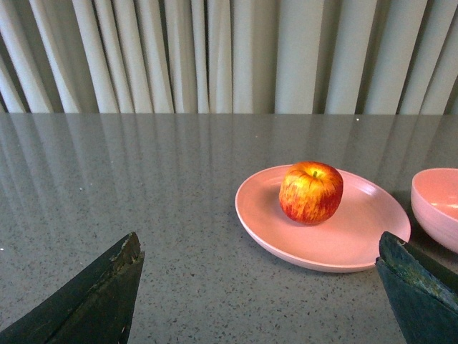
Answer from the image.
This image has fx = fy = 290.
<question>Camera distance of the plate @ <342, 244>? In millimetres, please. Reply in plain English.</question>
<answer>The z-distance from the camera to the plate @ <342, 244> is 312 mm.</answer>
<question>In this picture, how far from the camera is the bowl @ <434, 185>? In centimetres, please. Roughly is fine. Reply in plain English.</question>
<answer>Looking through the camera, the bowl @ <434, 185> is about 36 cm away.</answer>
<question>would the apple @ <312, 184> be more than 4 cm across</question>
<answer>yes</answer>
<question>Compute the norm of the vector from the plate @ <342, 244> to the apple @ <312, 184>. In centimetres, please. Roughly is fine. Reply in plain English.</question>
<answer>As the crow flies, the plate @ <342, 244> to the apple @ <312, 184> is 8 cm.</answer>
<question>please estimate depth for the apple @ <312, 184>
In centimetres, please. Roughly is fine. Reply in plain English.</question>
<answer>The apple @ <312, 184> lies at roughly 30 cm from the camera.</answer>
